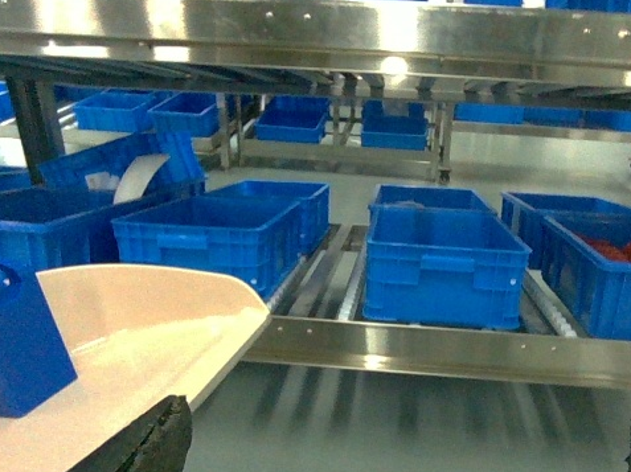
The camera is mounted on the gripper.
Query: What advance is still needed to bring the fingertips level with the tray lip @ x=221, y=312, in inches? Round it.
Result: 10 in
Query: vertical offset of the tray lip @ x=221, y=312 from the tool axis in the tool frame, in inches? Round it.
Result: down by 6 in
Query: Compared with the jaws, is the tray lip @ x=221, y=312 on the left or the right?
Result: left
